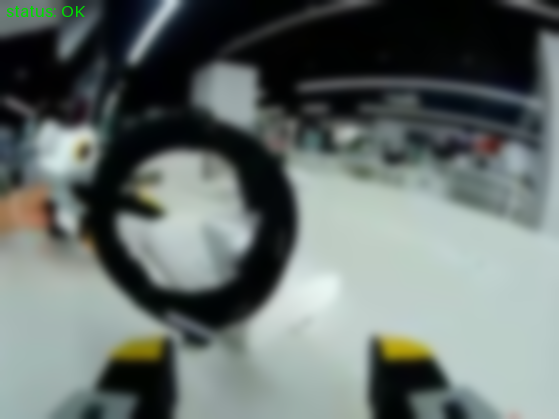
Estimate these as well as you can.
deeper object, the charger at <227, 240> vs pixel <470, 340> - pixel <470, 340>
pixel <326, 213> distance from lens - 441mm
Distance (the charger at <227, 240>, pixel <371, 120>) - 5241mm
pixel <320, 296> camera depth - 172mm
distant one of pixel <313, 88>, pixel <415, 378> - pixel <313, 88>
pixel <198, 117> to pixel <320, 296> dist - 141mm
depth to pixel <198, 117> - 102mm
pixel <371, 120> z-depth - 4639mm
